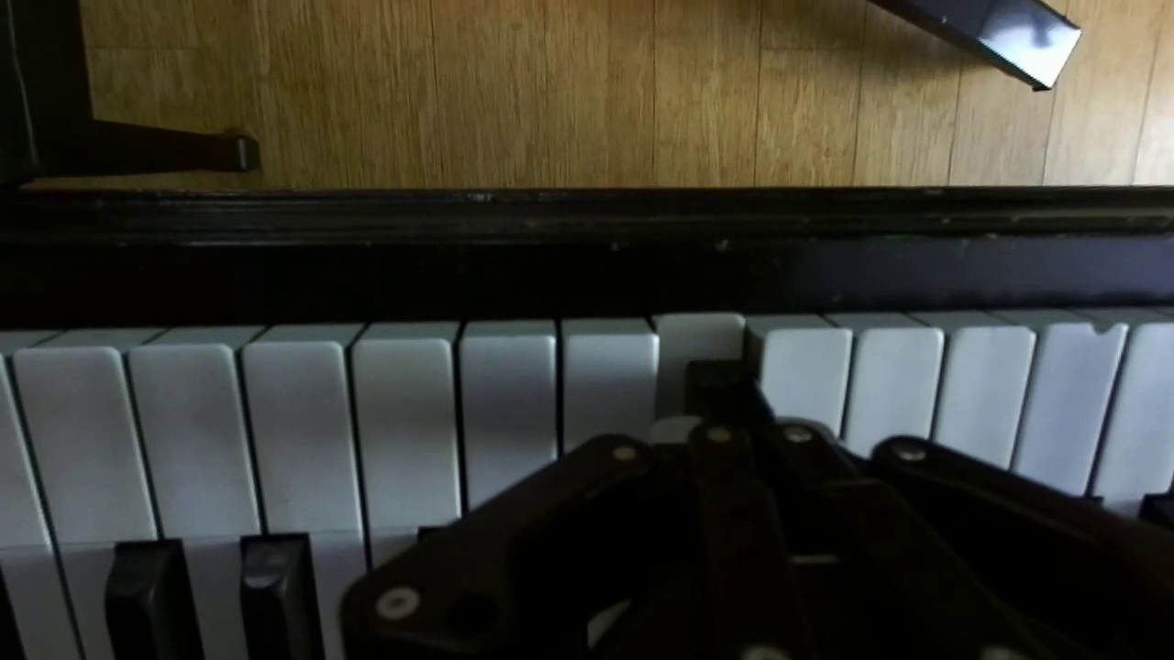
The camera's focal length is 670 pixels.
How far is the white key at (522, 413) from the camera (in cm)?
15.1
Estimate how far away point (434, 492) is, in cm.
16.0
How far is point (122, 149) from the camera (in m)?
0.566
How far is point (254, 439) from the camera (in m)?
0.152
